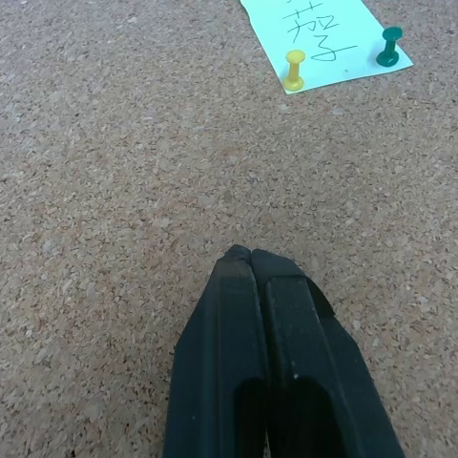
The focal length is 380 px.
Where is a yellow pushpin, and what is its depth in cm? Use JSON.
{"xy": [294, 72], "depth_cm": 14.0}
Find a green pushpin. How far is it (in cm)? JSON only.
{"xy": [387, 47], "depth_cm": 14.5}
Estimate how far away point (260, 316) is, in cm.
6.6
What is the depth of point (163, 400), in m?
0.093
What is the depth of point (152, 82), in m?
0.150
